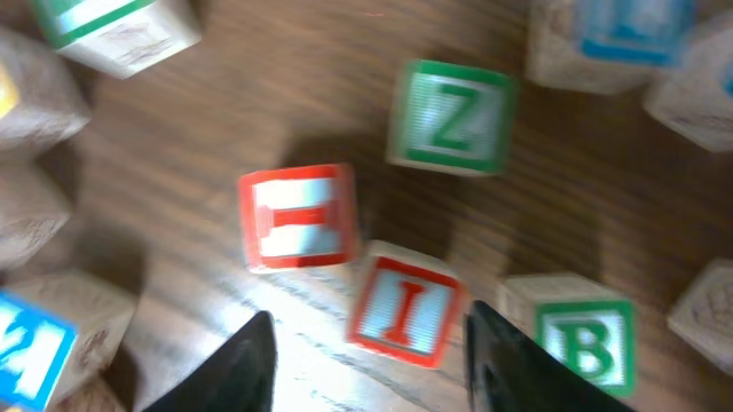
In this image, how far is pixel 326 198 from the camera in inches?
4.29

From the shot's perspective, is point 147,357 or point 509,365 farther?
point 147,357

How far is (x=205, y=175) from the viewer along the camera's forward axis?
140 millimetres

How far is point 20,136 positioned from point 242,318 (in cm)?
9.8

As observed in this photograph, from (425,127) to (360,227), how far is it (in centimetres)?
4.8

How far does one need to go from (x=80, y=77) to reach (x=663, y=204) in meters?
0.225

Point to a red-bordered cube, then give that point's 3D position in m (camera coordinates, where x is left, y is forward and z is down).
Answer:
[299, 218], at (0.019, 0.109, 0.004)

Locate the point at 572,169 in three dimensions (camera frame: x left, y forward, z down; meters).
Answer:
(-0.078, 0.138, -0.013)

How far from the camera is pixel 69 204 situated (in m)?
0.140

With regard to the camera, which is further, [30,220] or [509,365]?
[30,220]

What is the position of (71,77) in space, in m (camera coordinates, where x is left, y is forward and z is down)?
(0.109, 0.138, -0.048)

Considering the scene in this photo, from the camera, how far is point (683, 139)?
13.8 centimetres

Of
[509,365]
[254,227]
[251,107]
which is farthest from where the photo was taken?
[251,107]

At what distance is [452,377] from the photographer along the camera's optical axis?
0.142m

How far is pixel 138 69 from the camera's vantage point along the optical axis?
13.7cm

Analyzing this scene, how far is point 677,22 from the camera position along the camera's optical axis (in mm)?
107

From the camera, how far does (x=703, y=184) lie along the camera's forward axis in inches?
5.44

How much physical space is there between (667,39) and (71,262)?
21.5 centimetres
